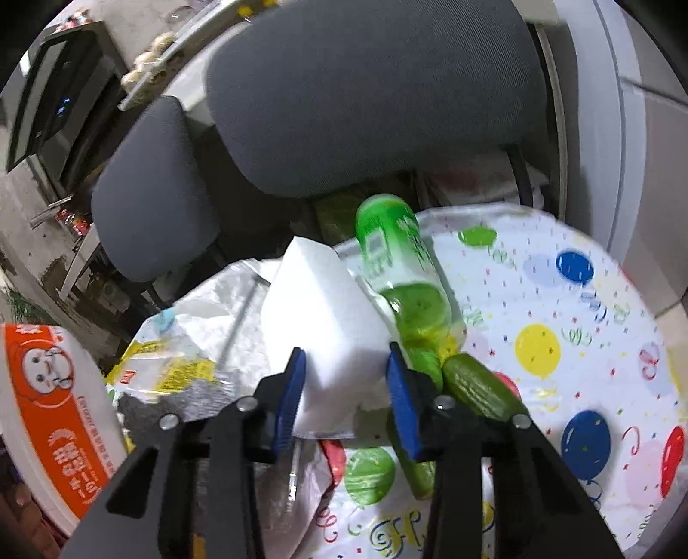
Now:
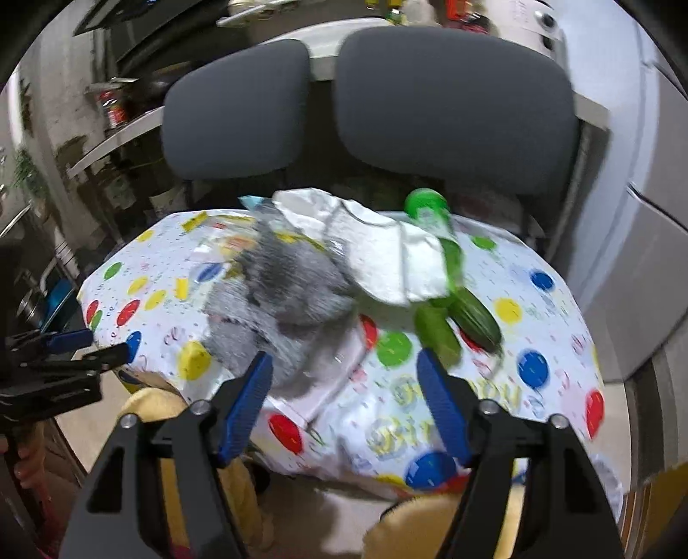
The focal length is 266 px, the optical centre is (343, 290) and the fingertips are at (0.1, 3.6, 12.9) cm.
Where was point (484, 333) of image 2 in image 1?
[494, 416]
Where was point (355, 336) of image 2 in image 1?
[312, 472]
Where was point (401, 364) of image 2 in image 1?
[380, 498]
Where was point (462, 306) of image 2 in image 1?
[455, 381]
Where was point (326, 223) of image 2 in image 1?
[237, 323]
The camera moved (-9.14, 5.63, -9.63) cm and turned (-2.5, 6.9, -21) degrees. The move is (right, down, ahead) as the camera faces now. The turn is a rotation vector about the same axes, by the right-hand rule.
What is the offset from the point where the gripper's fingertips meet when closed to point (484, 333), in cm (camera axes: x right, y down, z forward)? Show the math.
Same point in image 1: (494, 416)
Lens distortion: too large to triangulate
Depth ≈ 22.2 cm
Right of the camera ≈ 13.3 cm
Down from the camera ≈ 4.0 cm
Offset = (right, down, depth) − fingertips = (13.3, 4.0, 22.2) − (0.1, 3.6, 12.9) = (13.2, 0.4, 9.3) cm
Between the fingers? no
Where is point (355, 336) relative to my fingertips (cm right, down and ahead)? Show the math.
Same point in image 1: (312, 472)
Lens distortion: too large to triangulate
Depth ≈ 24.2 cm
Right of the camera = (x − centre x) × depth ÷ focal length = (355 − 343) × 24.2 ÷ 266 = 1.1 cm
Down from the camera = (y − centre y) × depth ÷ focal length = (336 − 290) × 24.2 ÷ 266 = 4.2 cm
Offset = (right, down, depth) − fingertips = (1.1, 4.2, 24.2) − (0.1, 3.6, 12.9) = (1.0, 0.6, 11.3) cm
Between the fingers? no
